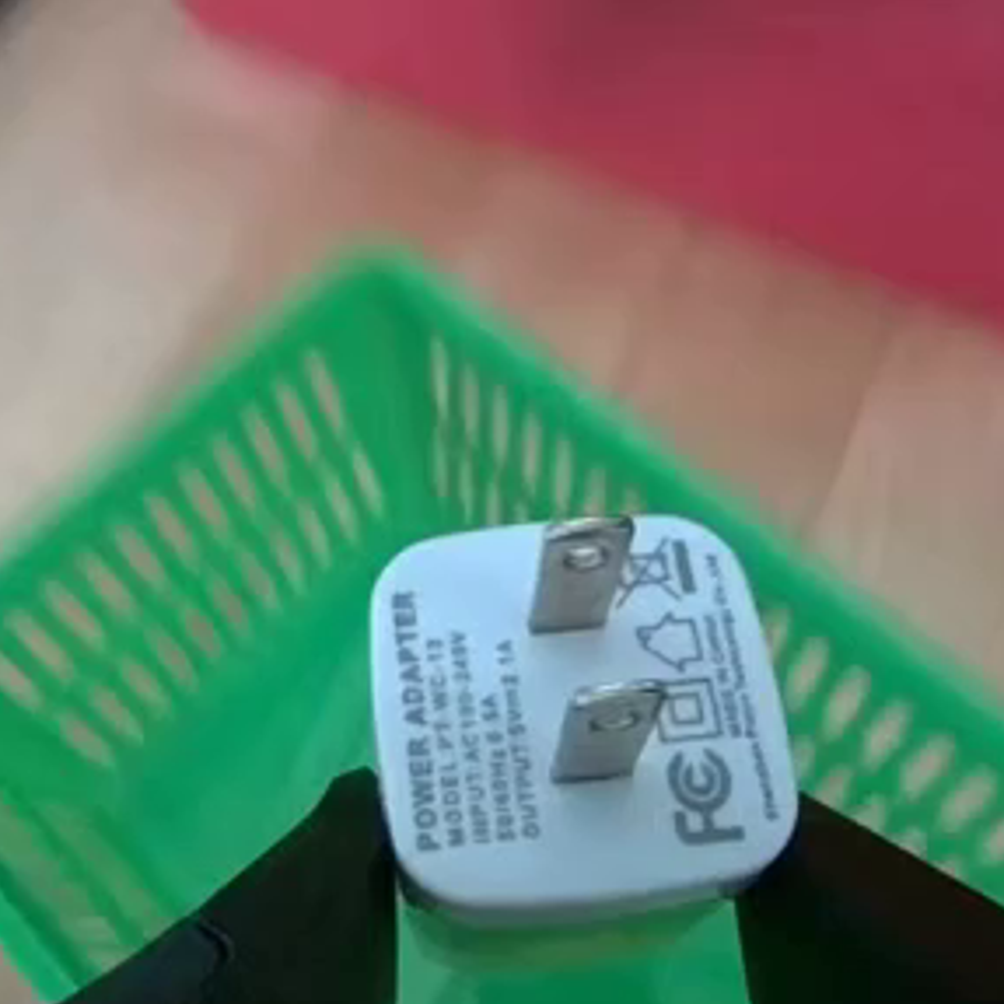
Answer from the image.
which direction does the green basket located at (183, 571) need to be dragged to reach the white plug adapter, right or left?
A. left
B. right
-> B
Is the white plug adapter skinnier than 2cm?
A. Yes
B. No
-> B
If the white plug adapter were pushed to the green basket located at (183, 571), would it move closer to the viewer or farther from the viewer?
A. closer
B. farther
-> B
